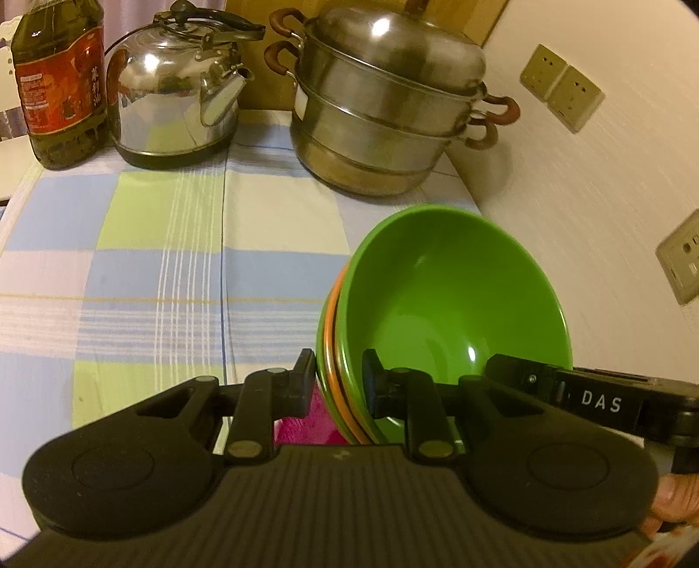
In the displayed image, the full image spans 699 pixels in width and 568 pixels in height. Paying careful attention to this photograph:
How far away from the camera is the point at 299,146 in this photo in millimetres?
477

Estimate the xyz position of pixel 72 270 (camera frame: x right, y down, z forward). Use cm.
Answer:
(-34.0, -0.8, 30.8)

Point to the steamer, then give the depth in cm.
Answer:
(385, 101), 35.6 cm

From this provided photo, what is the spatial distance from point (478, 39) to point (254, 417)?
0.746 metres

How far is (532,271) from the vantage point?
0.180 m

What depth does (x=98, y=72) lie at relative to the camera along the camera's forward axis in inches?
12.26

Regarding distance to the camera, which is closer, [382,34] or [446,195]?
[382,34]

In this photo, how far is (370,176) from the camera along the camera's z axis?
1.478ft

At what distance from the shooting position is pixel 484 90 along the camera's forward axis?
1.275ft

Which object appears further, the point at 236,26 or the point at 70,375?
the point at 236,26

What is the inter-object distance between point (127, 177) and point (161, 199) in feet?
0.274

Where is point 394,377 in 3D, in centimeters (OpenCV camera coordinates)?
(1.8, 3.4, 10.6)

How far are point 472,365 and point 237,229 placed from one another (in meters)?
0.332

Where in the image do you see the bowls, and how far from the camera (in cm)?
(455, 302), 21.9 cm

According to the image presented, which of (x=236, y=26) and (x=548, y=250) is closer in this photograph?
(x=236, y=26)

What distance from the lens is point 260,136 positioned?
0.529 metres

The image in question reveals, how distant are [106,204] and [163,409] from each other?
1.435ft

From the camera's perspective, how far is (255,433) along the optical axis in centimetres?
6.6

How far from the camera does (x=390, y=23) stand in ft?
0.977
